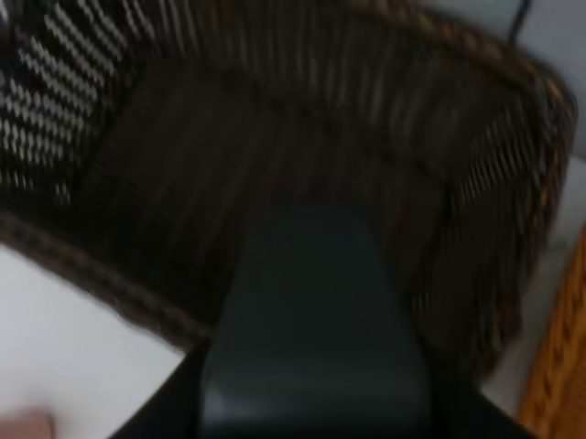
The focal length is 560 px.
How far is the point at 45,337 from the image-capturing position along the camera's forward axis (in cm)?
36.0

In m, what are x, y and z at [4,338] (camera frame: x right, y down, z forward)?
(-0.186, 0.076, 0.361)

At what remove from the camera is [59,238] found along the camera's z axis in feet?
0.941

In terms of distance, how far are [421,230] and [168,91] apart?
201 millimetres

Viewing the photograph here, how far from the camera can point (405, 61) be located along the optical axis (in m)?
0.337

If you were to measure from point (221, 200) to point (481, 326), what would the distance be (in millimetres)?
187

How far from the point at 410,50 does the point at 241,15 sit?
0.380ft

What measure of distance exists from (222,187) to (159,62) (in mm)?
107

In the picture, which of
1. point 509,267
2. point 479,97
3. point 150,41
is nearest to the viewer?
point 509,267

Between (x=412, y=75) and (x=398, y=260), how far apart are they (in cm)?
11.5

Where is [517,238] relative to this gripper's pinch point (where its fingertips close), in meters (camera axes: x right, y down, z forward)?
(0.108, -0.021, 0.158)

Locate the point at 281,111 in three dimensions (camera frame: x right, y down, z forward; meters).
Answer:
(-0.009, -0.076, 0.387)

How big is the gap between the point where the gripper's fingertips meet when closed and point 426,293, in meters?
0.239

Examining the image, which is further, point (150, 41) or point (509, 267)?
point (150, 41)

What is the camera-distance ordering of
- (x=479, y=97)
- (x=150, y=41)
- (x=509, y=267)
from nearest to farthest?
(x=509, y=267)
(x=479, y=97)
(x=150, y=41)

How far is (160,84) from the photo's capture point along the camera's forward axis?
398mm

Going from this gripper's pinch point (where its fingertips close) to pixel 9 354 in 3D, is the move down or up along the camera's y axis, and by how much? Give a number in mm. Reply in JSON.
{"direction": "down", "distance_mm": 55}

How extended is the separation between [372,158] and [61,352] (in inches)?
9.31

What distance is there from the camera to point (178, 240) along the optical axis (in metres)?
0.369

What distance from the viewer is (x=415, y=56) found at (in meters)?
0.331

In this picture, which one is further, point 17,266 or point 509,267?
point 17,266

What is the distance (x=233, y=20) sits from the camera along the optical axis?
37.5 centimetres

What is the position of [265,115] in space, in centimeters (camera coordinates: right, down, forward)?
(-2.0, -7.3, 38.7)

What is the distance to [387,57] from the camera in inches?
13.41

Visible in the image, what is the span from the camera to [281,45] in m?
0.371

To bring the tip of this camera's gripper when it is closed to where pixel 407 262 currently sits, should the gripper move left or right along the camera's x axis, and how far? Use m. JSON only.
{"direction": "right", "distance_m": 0.070}

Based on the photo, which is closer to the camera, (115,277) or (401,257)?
(115,277)
